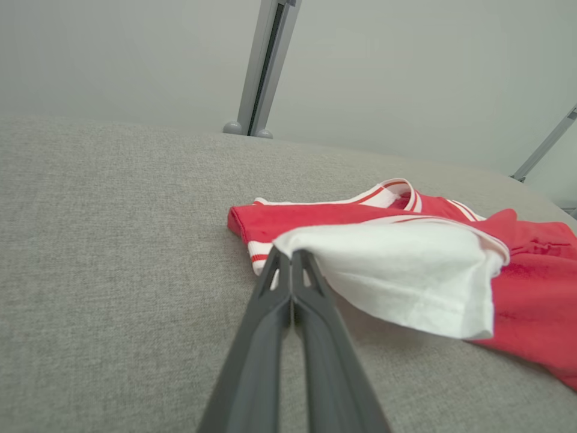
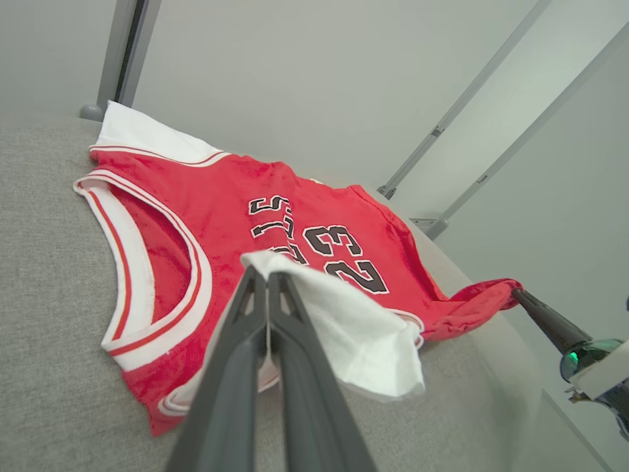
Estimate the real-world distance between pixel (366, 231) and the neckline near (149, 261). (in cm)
Close to 29.4 cm.
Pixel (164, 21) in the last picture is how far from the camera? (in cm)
It's roughly 53.4 cm from the lens.
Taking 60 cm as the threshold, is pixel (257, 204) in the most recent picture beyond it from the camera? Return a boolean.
false
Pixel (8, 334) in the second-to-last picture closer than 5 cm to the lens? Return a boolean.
false
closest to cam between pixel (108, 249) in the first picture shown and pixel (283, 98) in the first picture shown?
Pixel (108, 249) in the first picture shown is in front.
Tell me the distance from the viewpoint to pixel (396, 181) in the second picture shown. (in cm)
I'd estimate 131.3 cm.
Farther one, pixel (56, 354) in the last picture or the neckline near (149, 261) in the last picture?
The neckline near (149, 261) in the last picture is more distant.
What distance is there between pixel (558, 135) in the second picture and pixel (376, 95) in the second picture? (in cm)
Looks like 61.6 cm.
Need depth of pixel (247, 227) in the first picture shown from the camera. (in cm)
I'd estimate 17.2 cm.
